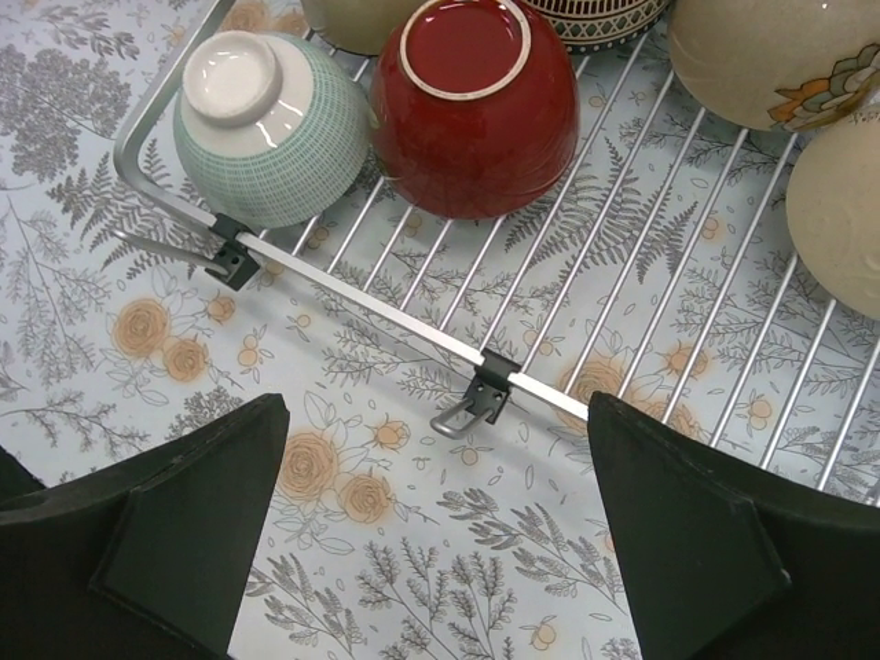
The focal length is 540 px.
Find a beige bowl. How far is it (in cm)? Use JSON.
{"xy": [787, 65], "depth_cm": 24.4}
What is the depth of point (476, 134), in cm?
24.5
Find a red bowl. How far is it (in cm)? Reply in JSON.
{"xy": [475, 85], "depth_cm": 23.5}
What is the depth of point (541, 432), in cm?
30.3
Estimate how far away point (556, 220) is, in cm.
32.9
